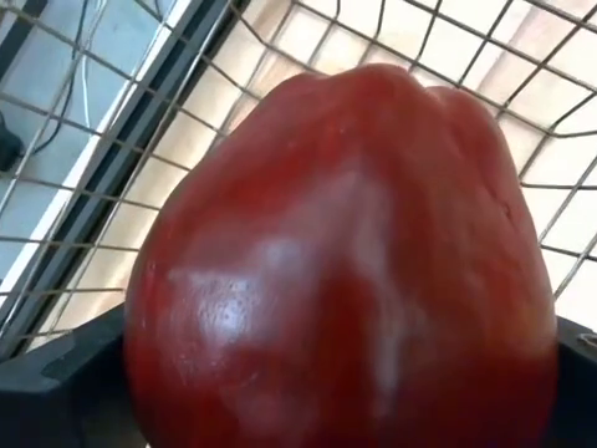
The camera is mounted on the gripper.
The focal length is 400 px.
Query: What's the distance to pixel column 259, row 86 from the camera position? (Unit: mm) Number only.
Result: 234
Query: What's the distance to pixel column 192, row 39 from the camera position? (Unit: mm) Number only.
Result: 225
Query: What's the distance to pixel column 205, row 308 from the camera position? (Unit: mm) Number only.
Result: 59
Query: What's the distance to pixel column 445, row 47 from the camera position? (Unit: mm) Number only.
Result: 217
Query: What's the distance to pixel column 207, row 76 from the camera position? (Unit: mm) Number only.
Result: 240
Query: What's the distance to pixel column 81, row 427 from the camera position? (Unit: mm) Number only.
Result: 61
